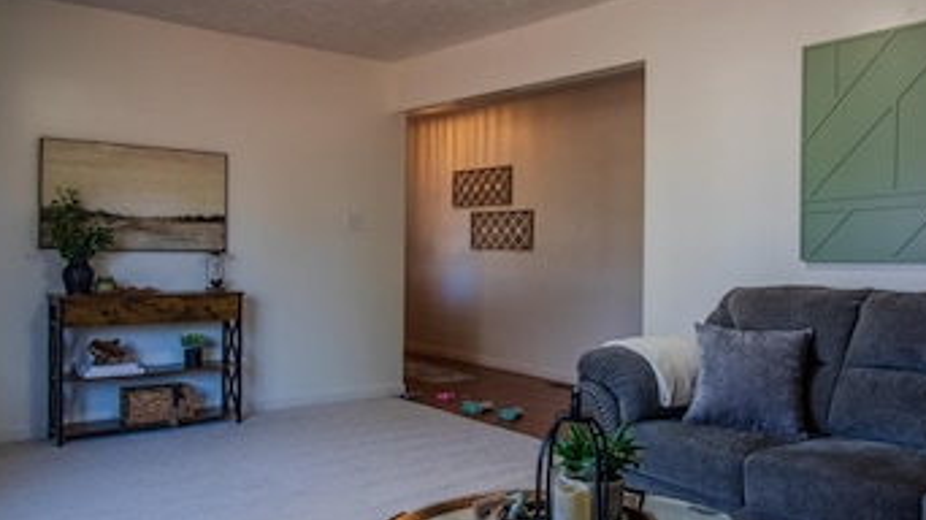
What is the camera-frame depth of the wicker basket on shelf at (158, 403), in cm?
497.3
